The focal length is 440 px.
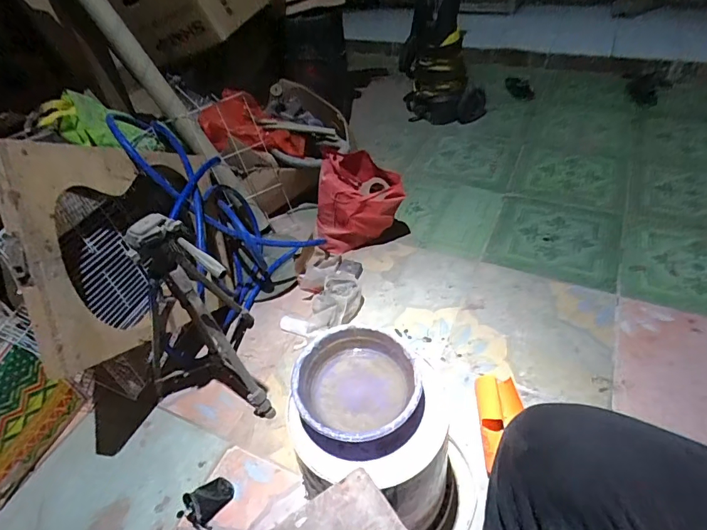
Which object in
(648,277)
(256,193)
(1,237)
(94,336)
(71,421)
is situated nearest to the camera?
(1,237)

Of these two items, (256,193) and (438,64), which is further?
(438,64)

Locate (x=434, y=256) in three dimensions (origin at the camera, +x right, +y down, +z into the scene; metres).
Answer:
(0.258, -0.027, 1.402)

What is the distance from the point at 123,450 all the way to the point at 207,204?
0.642 meters

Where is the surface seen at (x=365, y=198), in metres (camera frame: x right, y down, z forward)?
(0.037, -0.199, 1.319)

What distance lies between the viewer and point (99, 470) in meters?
1.018

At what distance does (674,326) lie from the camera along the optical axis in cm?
114.6

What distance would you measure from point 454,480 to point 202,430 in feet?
1.972

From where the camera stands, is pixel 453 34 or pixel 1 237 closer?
pixel 1 237

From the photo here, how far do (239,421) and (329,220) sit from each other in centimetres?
65.2

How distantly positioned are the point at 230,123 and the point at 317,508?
4.899 feet

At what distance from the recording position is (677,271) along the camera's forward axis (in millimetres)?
1270

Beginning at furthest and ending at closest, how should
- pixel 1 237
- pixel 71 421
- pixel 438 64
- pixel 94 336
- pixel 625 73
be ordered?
pixel 625 73 → pixel 438 64 → pixel 71 421 → pixel 94 336 → pixel 1 237

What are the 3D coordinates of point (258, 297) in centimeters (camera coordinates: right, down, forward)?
(-29.3, 10.0, 135.2)

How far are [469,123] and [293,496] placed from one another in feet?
5.434

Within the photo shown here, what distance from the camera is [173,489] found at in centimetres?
97.4

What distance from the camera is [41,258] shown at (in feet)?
2.622

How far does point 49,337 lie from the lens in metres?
0.806

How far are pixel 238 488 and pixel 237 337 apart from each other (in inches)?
16.43

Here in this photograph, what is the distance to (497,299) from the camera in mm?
1269

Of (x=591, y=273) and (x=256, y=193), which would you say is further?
(x=256, y=193)

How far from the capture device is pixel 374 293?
1326 mm

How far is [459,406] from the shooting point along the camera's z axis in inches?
41.75
